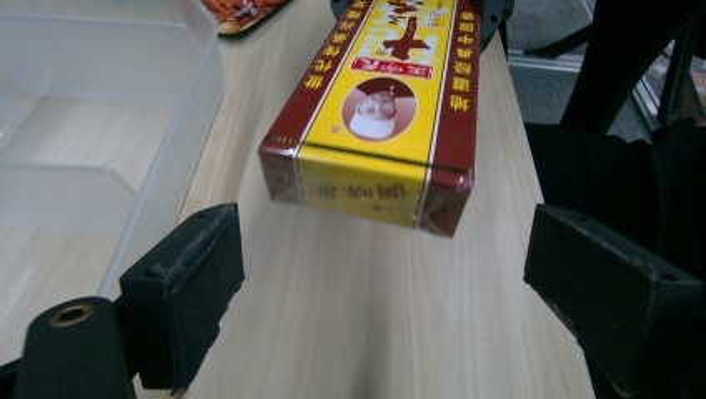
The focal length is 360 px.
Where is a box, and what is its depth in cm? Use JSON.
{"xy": [368, 145], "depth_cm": 11.2}
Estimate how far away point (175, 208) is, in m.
0.194
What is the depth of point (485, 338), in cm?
17.7
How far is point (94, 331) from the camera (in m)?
0.054
